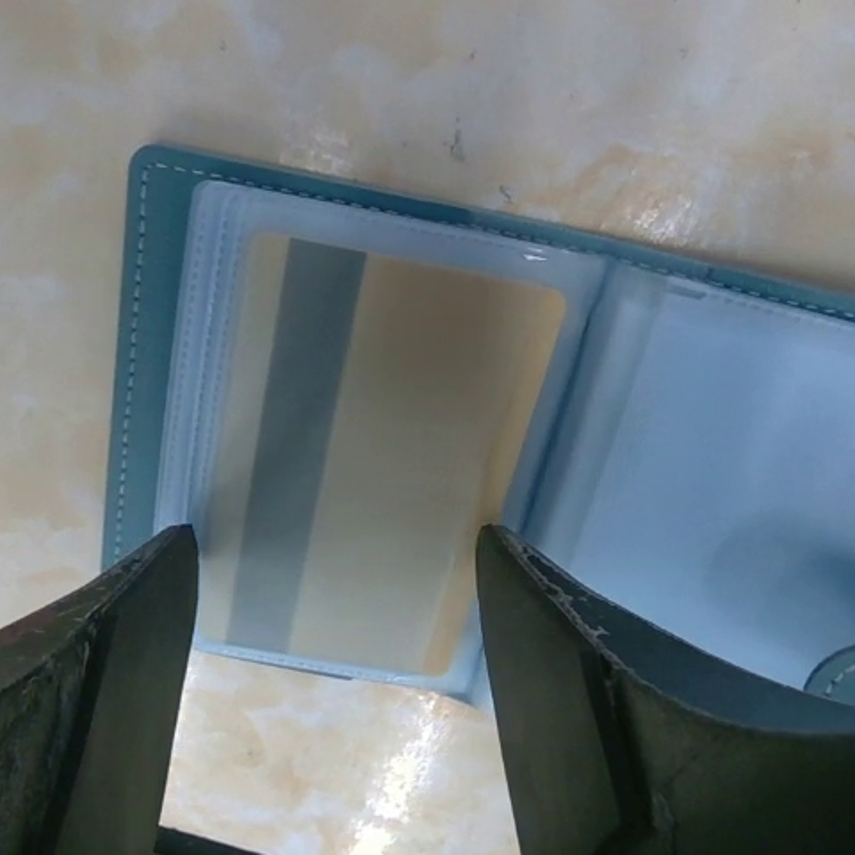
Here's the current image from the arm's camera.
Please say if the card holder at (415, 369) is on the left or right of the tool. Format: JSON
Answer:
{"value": "right"}
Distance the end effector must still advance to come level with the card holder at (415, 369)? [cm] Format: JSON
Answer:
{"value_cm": 1.7}
